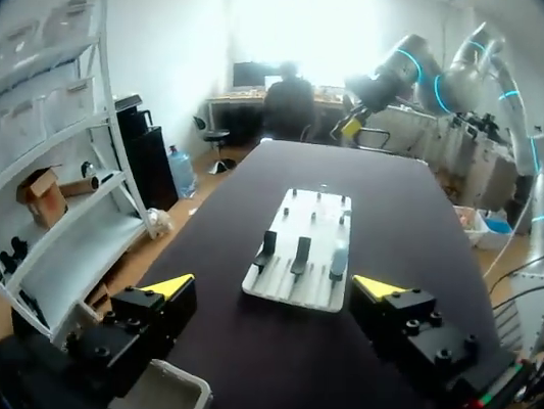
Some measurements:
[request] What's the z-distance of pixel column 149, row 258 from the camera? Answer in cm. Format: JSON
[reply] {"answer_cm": 131}
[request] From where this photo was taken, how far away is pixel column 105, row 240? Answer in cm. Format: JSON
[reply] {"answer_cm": 121}
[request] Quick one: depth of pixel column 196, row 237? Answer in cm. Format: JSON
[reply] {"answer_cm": 42}
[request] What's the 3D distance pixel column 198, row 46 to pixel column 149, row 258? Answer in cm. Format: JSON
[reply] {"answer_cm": 237}
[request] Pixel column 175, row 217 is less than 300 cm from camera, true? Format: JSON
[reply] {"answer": true}
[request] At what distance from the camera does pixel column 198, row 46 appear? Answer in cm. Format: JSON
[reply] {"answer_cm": 197}
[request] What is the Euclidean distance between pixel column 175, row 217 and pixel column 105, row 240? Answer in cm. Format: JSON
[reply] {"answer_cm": 63}
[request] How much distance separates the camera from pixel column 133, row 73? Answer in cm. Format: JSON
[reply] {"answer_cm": 136}
